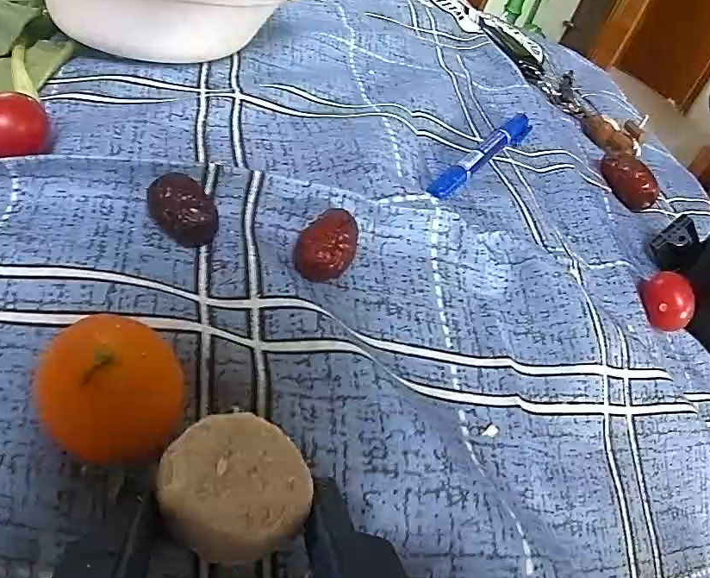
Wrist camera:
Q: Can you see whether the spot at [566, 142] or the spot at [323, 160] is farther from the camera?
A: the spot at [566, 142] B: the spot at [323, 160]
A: A
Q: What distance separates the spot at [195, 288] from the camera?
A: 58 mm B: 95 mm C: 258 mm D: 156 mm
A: D
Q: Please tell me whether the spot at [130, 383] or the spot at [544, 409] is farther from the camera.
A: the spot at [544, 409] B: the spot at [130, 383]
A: A
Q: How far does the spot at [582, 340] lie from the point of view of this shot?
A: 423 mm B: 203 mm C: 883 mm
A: B
